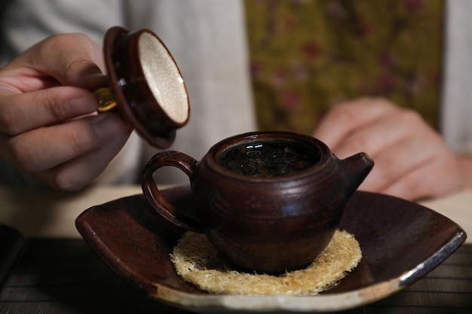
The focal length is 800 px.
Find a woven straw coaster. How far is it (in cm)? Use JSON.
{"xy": [248, 283], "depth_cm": 43.1}
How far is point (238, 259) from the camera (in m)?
0.440
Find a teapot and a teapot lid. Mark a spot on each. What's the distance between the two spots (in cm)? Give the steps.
Teapot: pixel (264, 196), depth ≈ 41.7 cm
Teapot lid: pixel (145, 83), depth ≈ 41.3 cm
Gap across the image ≈ 8.5 cm
Depth gap = 41.7 - 41.3 = 0.4 cm
Distance = √(gap across the image² + depth gap²) = √(8.5² + 0.4²) = 8.5 cm
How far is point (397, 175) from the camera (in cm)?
63.0
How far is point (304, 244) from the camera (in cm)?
43.2
